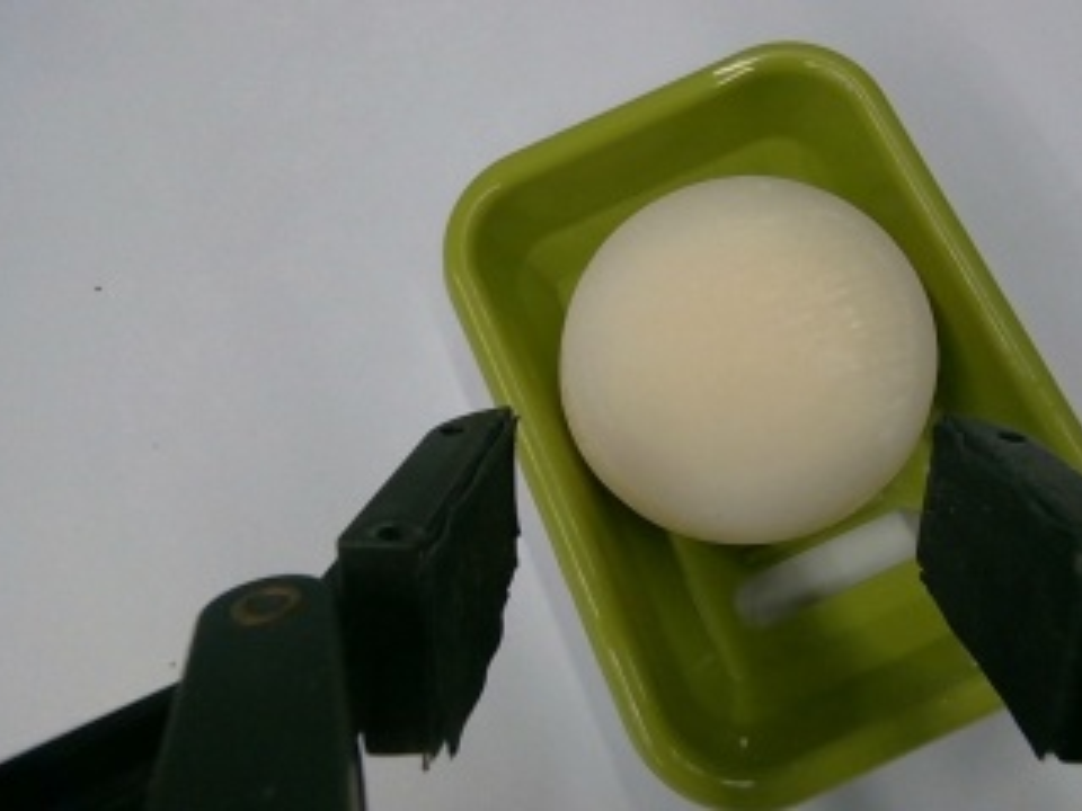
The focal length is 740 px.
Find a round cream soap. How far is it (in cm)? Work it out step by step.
Location: (748, 359)
Endpoints: (559, 359), (938, 359)
Span in pixels = 938 - 559 = 379 px
Real span ≈ 6.6 cm
Depth = focal length · real span / span in pixels = 740 · 6.6 / 379 = 12.9 cm
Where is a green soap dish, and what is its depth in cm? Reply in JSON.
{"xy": [525, 255], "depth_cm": 15.8}
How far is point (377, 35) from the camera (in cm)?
19.8
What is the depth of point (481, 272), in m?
0.143
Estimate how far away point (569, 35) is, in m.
0.193
